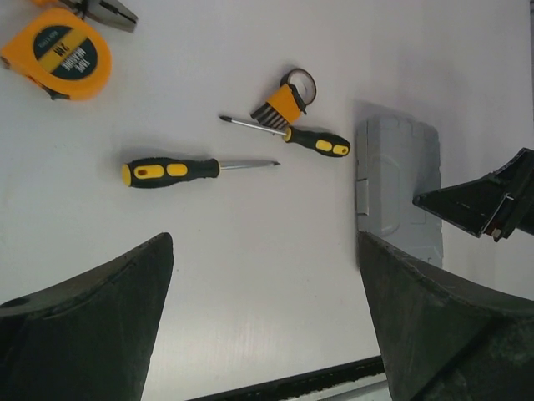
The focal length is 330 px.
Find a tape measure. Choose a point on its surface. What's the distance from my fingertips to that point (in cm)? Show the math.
Where the fingertips would meet: at (264, 241), depth ≈ 14.9 cm
Tape measure: at (60, 53), depth ≈ 23.3 cm
Forward = object depth - fingertip depth = 23.3 - 14.9 = 8.4 cm
Right of the fingertips ≈ -15.0 cm
Down from the fingertips ≈ -12.5 cm
Straight-line distance = √(forward² + right² + down²) = √(8.4² + (-15.0)² + (-12.5)²) = 21.3 cm
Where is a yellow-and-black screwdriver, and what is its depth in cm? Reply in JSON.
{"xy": [327, 144], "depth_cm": 35.7}
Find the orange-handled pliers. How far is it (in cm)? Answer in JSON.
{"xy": [110, 12], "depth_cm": 25.8}
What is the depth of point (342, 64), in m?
0.406
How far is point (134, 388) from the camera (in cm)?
10.6
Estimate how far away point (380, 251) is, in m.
0.120
